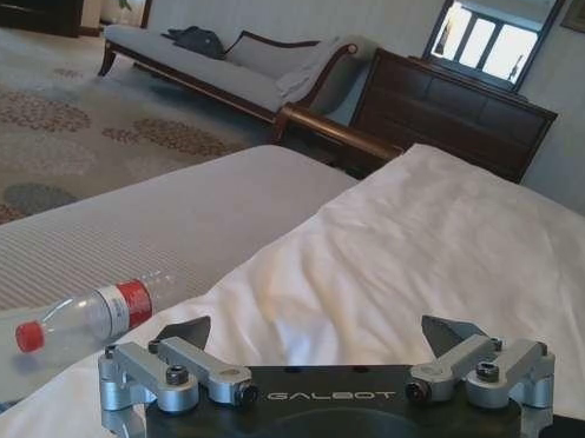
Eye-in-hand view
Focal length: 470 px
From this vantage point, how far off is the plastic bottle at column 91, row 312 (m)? 0.55 meters
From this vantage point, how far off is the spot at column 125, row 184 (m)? 1.99 meters
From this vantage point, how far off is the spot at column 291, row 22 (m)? 3.42 meters
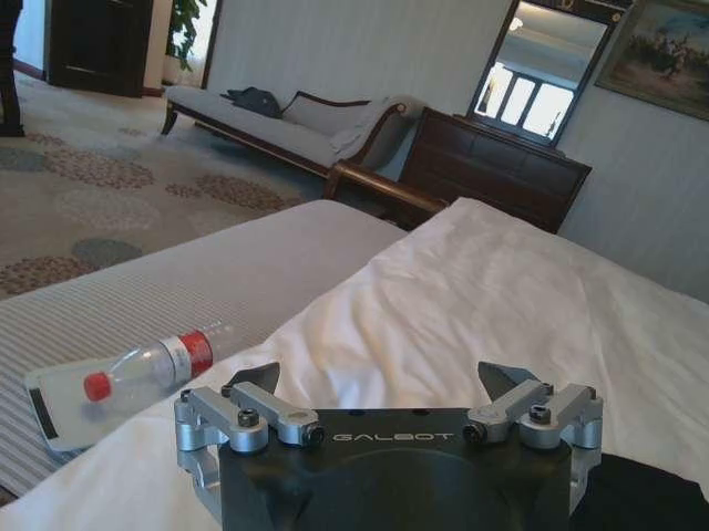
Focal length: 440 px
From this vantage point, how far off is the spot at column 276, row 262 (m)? 1.04 meters
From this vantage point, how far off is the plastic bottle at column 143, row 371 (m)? 0.55 meters
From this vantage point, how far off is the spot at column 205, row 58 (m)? 3.84 meters
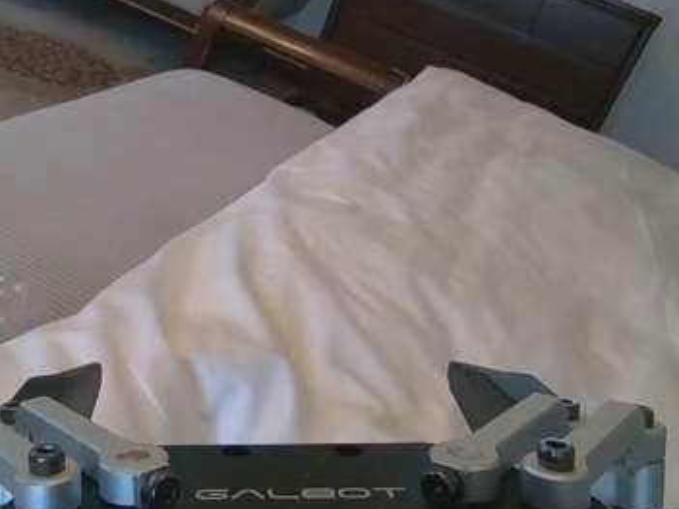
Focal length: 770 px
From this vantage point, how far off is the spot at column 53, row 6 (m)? 3.09 meters
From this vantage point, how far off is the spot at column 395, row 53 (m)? 2.97 meters
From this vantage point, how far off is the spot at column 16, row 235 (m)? 0.79 meters
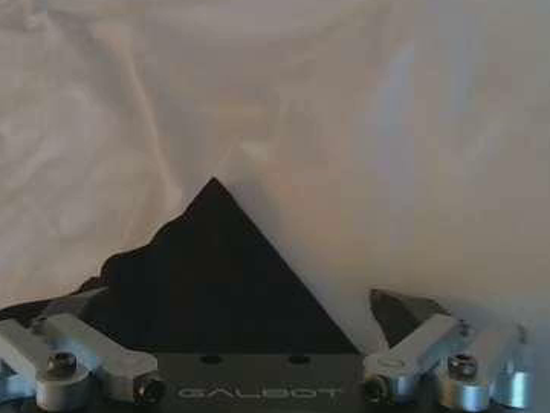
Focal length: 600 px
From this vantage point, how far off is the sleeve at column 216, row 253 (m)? 0.26 meters
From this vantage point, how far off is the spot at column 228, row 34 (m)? 0.38 meters
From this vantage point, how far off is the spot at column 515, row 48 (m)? 0.23 meters
